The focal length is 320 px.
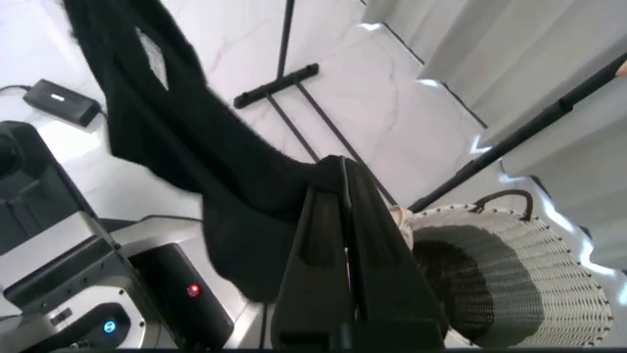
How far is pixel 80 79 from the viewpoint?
114.5cm

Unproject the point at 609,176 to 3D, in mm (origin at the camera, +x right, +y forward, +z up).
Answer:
(1057, 1110, 4)

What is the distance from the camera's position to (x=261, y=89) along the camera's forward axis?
124.8cm

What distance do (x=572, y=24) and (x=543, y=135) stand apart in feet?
1.241

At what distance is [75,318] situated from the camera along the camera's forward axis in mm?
463

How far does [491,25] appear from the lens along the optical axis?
119.6 centimetres

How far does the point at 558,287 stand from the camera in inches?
31.08

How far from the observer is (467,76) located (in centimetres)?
138.0

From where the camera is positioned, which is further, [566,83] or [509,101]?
[509,101]

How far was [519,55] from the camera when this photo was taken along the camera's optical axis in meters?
1.163

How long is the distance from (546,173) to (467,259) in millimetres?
628

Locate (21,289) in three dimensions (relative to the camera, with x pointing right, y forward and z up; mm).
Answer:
(-426, 460, -165)

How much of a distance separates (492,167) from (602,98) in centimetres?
45.0

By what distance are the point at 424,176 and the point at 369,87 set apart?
45.9 cm

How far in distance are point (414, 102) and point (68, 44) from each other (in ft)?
4.661

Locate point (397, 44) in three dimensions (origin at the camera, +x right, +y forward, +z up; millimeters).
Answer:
(420, 1549, 649)

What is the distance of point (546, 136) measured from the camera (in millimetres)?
1162

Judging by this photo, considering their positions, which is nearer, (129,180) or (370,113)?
(129,180)

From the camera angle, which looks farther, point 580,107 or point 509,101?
point 509,101

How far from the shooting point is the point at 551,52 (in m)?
1.070

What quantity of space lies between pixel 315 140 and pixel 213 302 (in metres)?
0.717

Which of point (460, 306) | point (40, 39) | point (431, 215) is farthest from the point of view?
point (40, 39)

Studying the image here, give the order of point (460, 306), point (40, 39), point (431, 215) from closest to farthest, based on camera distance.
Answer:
point (431, 215), point (460, 306), point (40, 39)
